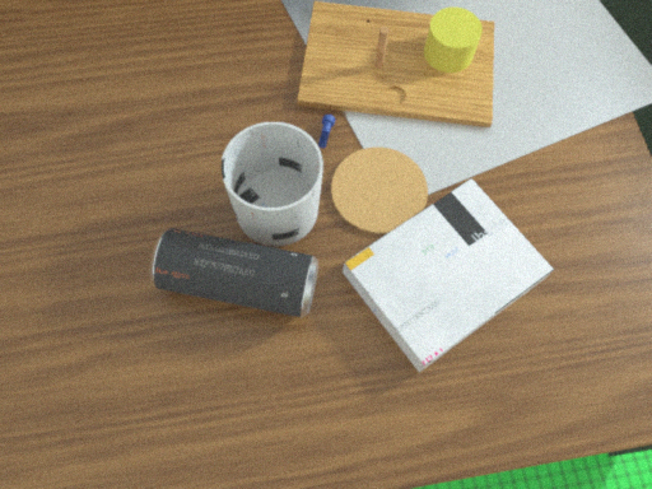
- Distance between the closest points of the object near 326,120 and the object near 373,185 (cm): 2.2 centimeters
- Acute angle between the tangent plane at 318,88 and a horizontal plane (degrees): 0°
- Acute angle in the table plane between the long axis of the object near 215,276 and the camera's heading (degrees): 82°
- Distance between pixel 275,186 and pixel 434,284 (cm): 17.4 centimeters
